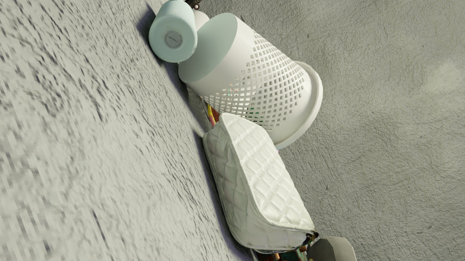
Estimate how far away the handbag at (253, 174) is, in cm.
47.7
